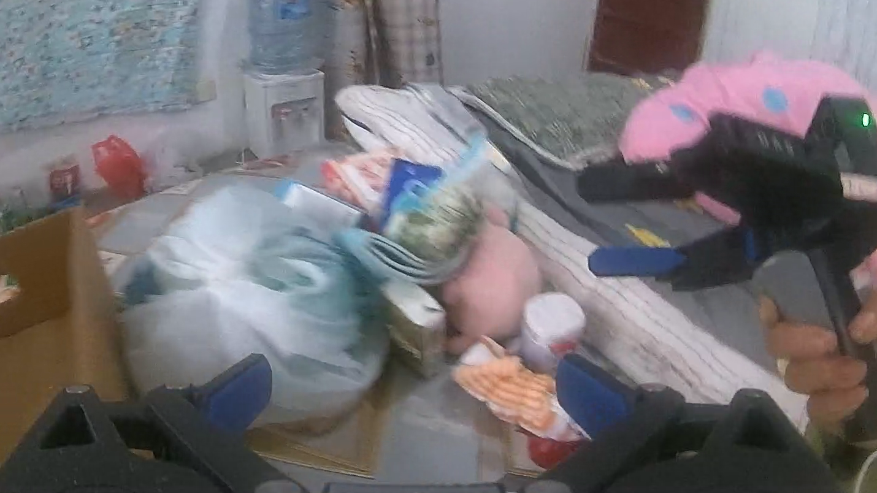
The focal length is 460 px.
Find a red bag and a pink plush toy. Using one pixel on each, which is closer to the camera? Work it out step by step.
Red bag: pixel (118, 164), depth ~ 143.1 cm
Pink plush toy: pixel (486, 297), depth ~ 34.7 cm
Comparison: 34.7 < 143.1
Answer: pink plush toy
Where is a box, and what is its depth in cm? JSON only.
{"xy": [53, 333], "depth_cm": 35.4}
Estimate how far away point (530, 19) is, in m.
2.212
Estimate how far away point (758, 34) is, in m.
1.689
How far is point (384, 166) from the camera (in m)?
0.531
